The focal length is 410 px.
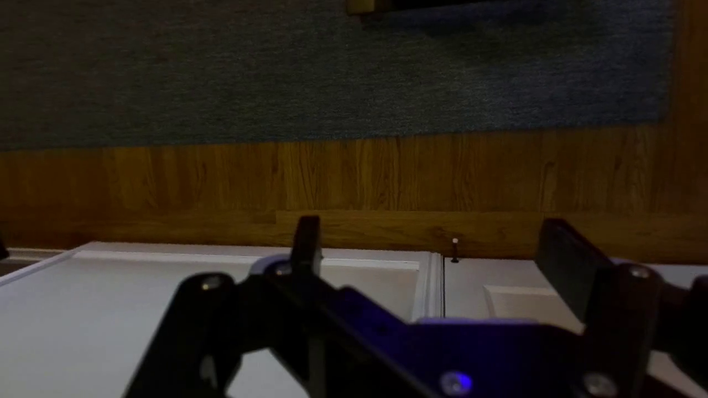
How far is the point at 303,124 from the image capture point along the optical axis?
4.827 ft

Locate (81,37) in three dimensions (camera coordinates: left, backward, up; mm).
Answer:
(1069, -1576, 632)

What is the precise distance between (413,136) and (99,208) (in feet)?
4.515

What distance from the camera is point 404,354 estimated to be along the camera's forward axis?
0.248 feet

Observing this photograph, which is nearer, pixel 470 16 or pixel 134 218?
pixel 470 16

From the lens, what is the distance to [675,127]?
1254 mm

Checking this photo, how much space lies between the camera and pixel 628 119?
126.1 cm

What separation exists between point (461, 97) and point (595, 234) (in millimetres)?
653

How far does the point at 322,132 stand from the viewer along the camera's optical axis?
4.803 ft

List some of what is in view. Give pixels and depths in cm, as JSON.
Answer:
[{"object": "door stop", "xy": [455, 252], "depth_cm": 146.3}]

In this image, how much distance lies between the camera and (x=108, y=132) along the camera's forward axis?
1654 millimetres

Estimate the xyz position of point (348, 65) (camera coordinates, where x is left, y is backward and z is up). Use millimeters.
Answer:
(28, -1384, 459)

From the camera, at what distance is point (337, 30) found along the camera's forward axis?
1.364m

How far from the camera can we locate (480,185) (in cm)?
140.7

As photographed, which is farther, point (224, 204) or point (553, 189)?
point (224, 204)

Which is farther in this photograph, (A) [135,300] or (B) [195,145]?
(B) [195,145]

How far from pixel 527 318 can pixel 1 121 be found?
7.156 feet

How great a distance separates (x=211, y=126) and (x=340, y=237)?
0.652m
